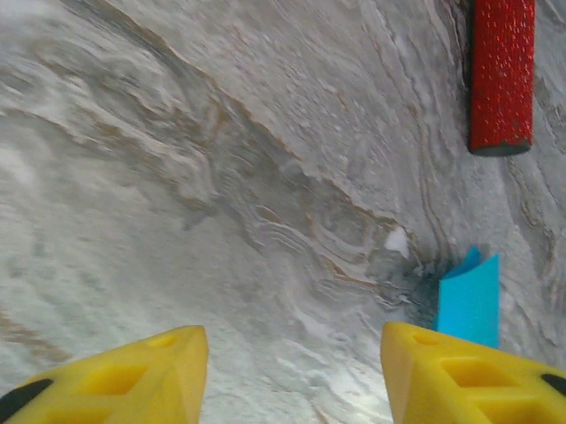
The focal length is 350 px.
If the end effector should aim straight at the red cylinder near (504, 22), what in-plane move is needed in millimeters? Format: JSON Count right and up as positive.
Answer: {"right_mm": 153, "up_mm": 89}
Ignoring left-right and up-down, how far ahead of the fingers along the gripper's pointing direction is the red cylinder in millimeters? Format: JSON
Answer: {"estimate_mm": 216}
